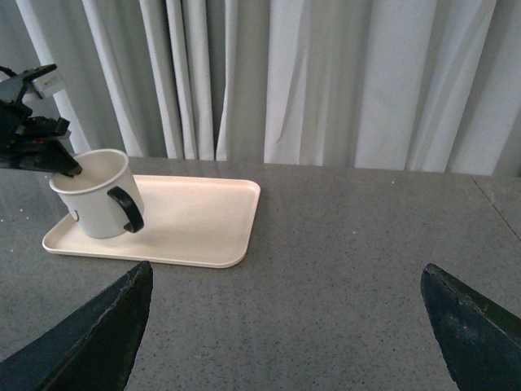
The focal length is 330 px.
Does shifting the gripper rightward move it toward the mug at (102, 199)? No.
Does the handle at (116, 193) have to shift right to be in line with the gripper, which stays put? Yes.
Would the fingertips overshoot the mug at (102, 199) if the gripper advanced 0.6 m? Yes.
